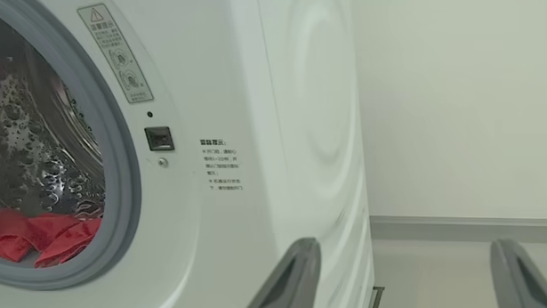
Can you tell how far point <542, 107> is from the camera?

The camera is 83.3 centimetres from point <542, 107>.

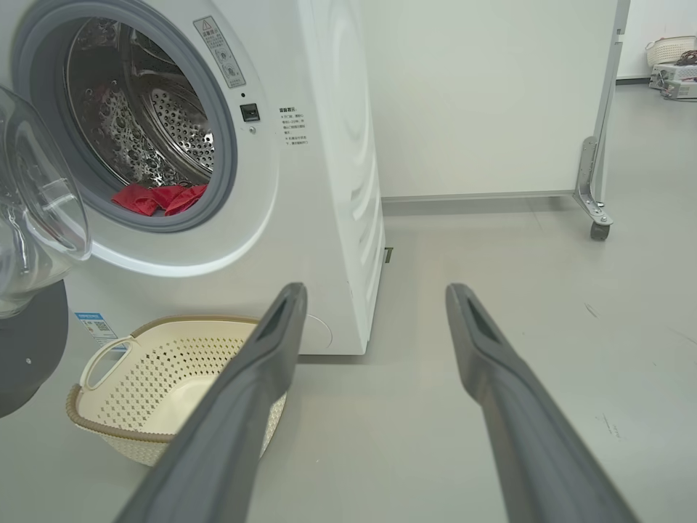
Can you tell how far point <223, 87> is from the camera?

The camera is 46.7 centimetres from point <223, 87>.

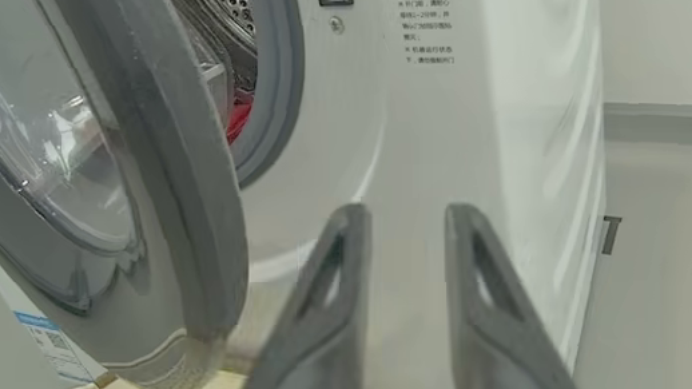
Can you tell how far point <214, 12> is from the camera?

The camera is 47.8 centimetres from point <214, 12>.

